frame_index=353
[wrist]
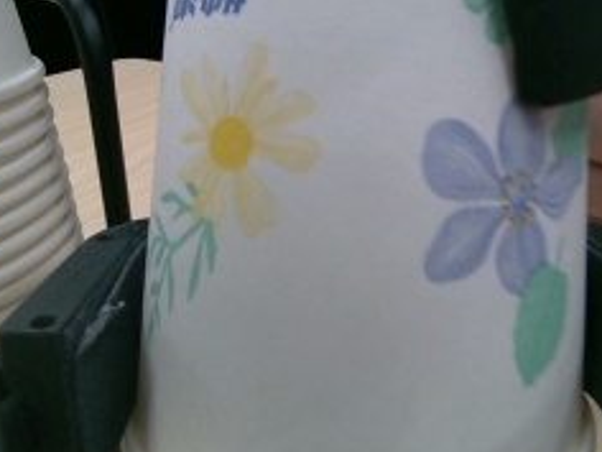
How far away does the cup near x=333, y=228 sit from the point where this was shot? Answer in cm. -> 5.4
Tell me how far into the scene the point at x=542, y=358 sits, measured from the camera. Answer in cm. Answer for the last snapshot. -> 6.1
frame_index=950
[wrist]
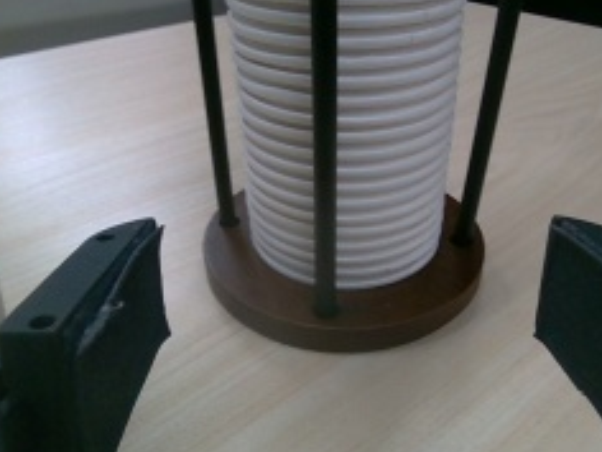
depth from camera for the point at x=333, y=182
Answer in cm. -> 15.1
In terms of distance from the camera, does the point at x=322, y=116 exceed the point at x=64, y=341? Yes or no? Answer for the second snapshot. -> Yes.
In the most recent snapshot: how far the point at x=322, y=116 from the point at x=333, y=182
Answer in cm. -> 2.0
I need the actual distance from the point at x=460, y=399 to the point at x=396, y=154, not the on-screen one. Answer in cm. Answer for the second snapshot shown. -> 7.5
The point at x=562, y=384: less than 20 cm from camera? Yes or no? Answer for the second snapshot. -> Yes.
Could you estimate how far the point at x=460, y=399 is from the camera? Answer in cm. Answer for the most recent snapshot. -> 16.5
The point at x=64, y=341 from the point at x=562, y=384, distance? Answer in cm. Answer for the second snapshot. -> 15.4
